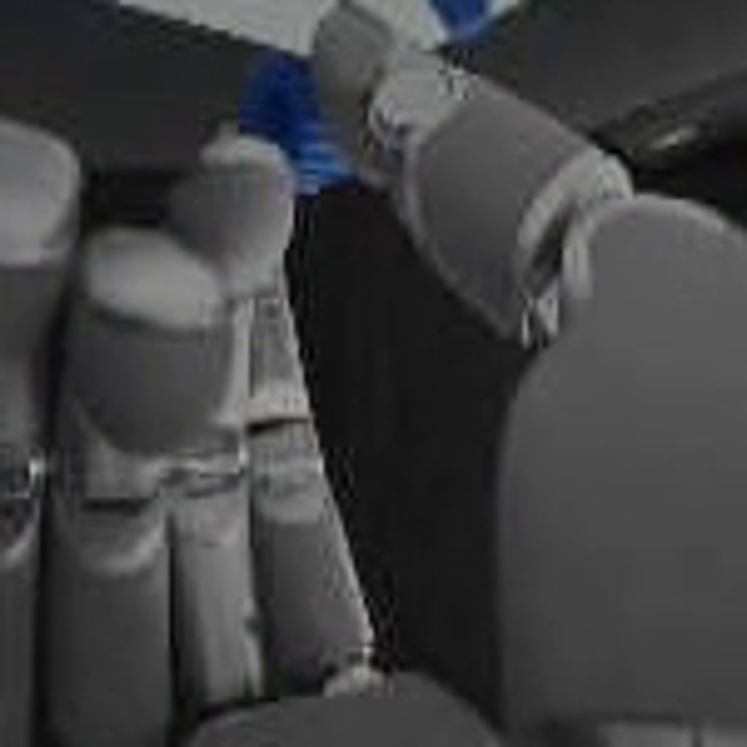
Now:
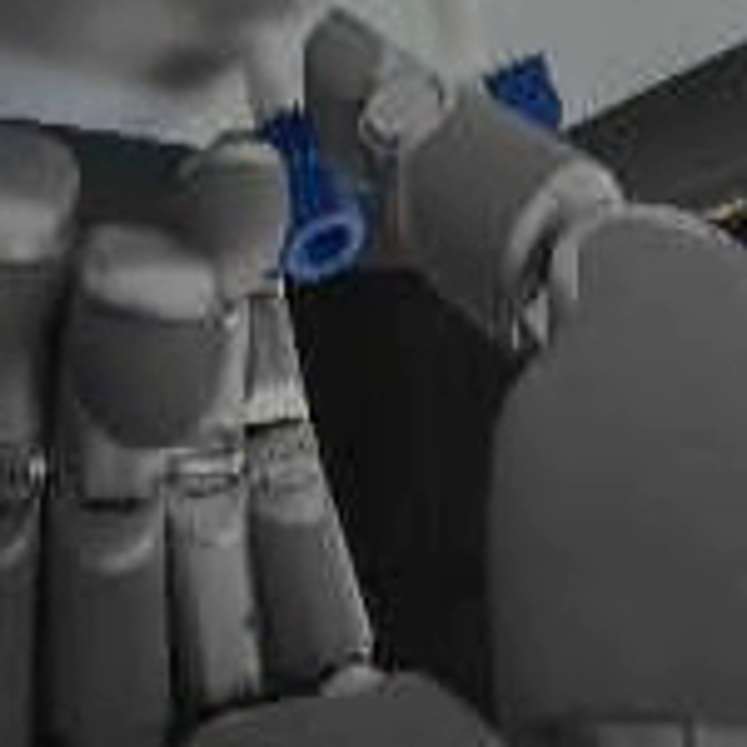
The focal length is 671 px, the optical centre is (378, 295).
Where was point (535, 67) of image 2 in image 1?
out of view
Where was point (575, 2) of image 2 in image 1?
out of view
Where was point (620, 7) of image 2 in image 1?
out of view
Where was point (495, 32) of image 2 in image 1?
out of view
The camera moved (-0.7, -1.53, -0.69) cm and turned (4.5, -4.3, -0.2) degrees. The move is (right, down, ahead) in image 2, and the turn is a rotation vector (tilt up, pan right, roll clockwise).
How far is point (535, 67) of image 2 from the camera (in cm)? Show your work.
Match in image 1: out of view, so can't triangulate
Depth by eye ~ 17.9 cm
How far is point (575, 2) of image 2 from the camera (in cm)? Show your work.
Match in image 1: out of view, so can't triangulate
Depth by eye ~ 15.7 cm
